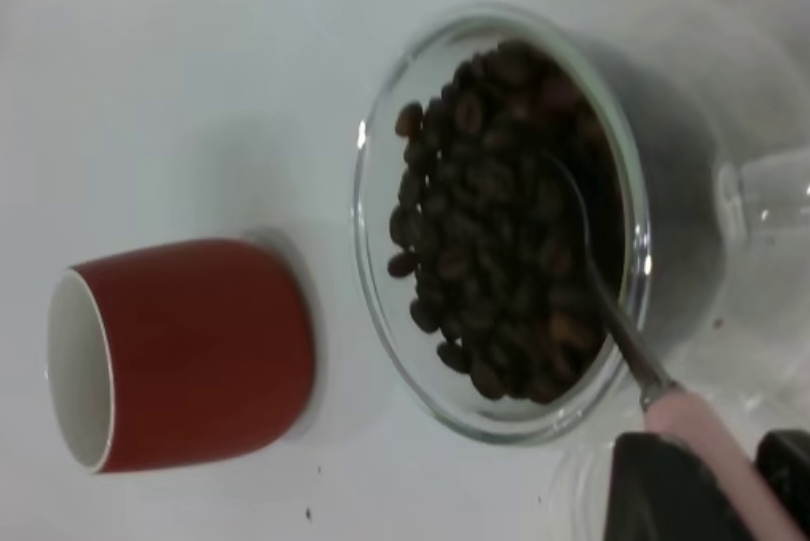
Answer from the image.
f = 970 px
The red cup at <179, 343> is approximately 117 mm in width.
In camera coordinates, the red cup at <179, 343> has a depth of 365 mm.
